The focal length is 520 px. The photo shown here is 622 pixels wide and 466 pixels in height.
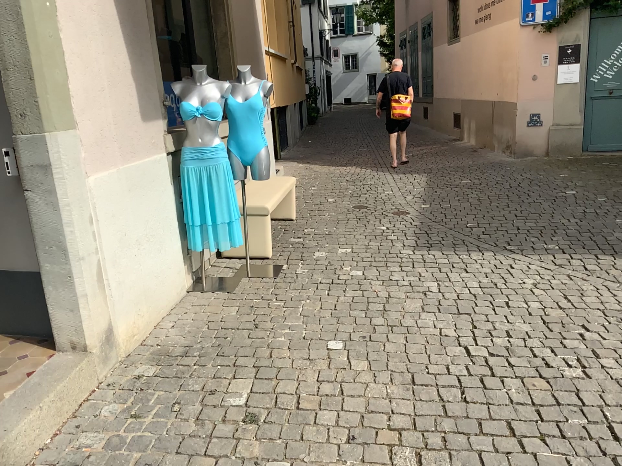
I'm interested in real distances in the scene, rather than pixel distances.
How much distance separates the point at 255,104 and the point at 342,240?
1.66 m

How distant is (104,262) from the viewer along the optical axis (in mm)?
2705

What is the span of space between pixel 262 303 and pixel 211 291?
454 mm

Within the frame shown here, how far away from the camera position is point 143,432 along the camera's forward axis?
7.30 ft

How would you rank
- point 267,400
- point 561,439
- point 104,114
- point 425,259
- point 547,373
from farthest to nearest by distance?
point 425,259 > point 104,114 > point 547,373 > point 267,400 > point 561,439

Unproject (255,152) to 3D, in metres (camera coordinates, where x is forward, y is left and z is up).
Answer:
(3.82, 0.37, 0.59)

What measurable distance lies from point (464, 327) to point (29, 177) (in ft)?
8.10

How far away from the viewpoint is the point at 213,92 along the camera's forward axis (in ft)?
11.7

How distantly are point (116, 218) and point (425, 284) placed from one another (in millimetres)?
2175

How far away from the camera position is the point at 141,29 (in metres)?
3.16

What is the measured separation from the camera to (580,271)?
156 inches

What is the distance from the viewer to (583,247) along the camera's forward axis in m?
4.54

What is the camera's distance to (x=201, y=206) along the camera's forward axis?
3.65 metres

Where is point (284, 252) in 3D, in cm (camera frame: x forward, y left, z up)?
(461, 19, -17)

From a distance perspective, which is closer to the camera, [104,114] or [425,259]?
[104,114]

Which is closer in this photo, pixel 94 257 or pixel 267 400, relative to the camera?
pixel 267 400

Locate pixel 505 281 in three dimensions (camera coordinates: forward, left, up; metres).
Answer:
(3.79, -1.46, -0.35)

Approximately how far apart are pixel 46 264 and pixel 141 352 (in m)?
0.72

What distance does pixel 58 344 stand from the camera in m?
2.64

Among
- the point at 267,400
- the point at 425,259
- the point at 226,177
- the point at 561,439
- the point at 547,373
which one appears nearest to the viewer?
the point at 561,439

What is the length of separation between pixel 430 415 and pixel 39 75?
2.31m

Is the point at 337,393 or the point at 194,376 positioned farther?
the point at 194,376

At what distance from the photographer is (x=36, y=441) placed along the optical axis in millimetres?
2070
